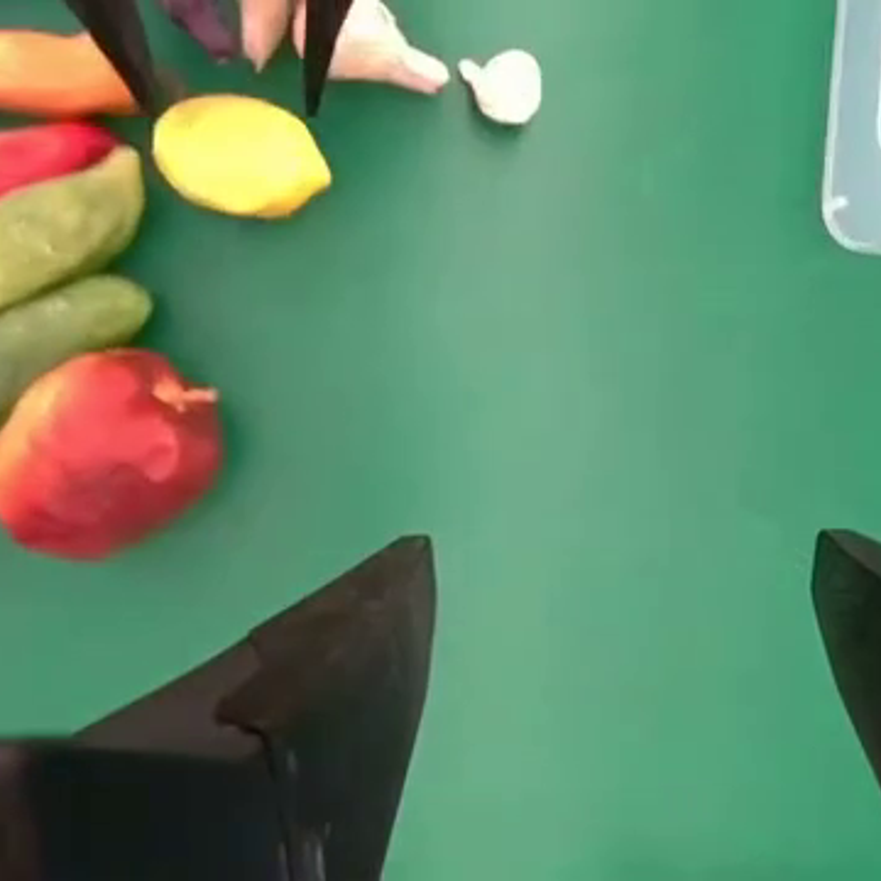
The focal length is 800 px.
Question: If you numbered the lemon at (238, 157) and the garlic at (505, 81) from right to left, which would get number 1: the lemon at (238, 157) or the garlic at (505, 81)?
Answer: The garlic

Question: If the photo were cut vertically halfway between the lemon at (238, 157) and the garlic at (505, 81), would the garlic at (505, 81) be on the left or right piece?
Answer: Right

